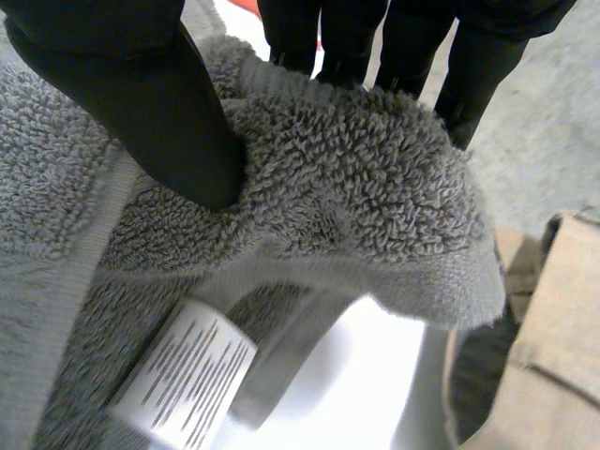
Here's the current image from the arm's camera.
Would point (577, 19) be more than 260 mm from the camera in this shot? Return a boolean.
true
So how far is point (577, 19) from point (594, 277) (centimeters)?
40.4
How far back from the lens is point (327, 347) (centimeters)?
20.6
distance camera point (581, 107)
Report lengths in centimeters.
45.2
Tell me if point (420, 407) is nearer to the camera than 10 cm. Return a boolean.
false
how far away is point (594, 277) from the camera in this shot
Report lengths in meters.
0.190
